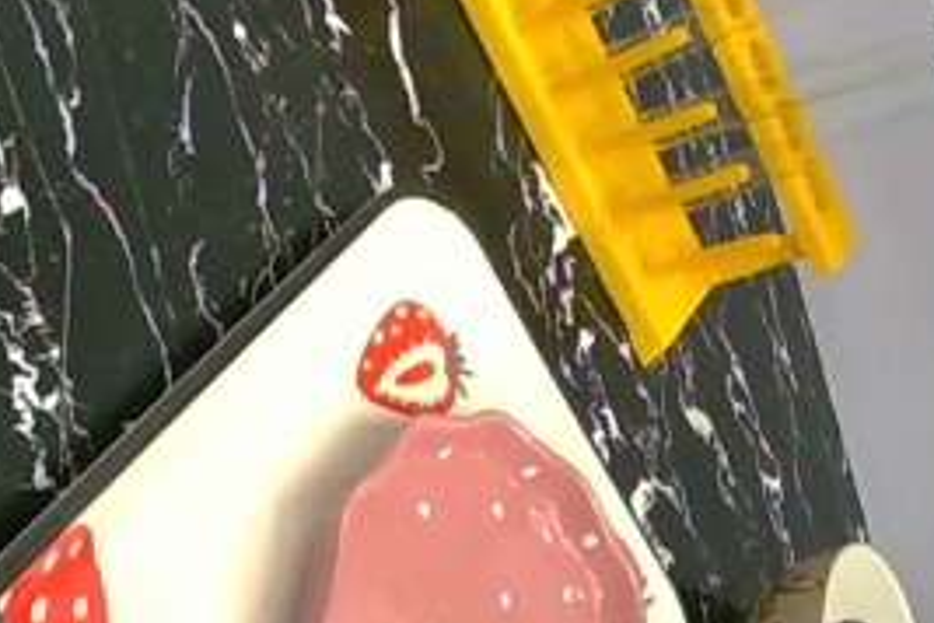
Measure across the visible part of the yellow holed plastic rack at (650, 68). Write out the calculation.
True size: about 11.1 cm
Opposite edges: (528, 131), (756, 15)
Apparent size = sqrt((756 - 528)^2 + (131 - 15)^2) = 256 px
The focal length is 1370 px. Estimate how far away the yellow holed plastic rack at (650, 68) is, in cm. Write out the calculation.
Depth = focal length * true size / apparent size = 1370 * 11.1 / 256 = 59.4 cm
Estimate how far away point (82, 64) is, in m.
0.42
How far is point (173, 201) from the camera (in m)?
0.44
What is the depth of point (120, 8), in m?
0.44
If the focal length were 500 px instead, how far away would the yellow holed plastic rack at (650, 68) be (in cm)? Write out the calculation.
Depth = focal length * true size / apparent size = 500 * 11.1 / 256 = 21.7 cm
